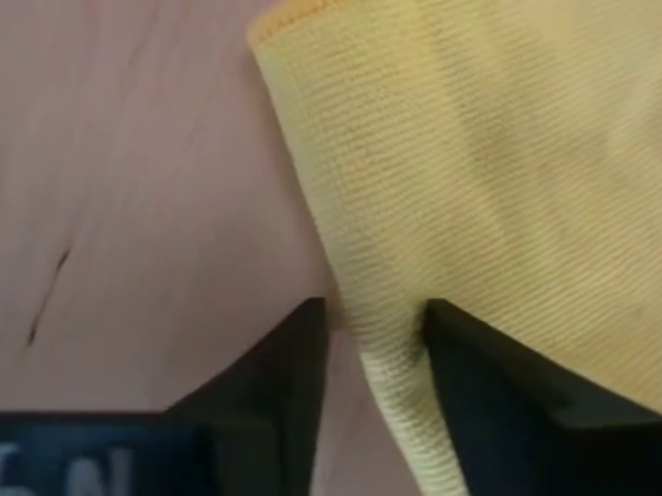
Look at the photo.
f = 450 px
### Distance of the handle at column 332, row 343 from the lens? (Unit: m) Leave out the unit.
Not in the image.

### How distant is point column 108, row 72 from the yellow towel at column 384, row 350? (Unit: m) Leave out the unit.
0.081

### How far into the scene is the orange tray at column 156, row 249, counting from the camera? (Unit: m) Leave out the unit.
Orange tray not visible.

